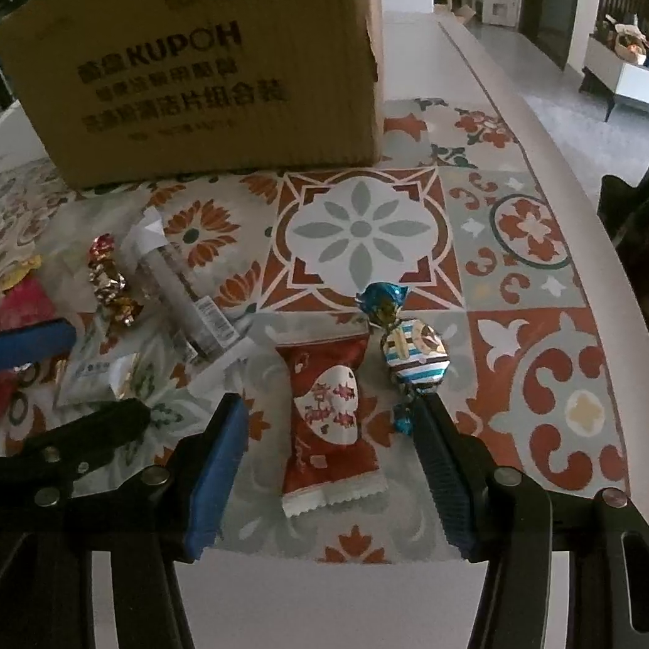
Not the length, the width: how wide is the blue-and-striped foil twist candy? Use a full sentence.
The real width of the blue-and-striped foil twist candy is roughly 2.6 cm.
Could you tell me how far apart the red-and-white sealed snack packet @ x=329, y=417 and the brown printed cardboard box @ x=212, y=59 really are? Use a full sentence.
A string stretched from the red-and-white sealed snack packet to the brown printed cardboard box would measure 16.9 cm.
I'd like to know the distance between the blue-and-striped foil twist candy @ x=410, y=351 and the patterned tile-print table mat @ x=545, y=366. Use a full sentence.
The segment joining the blue-and-striped foil twist candy and the patterned tile-print table mat has a length of 6.0 cm.
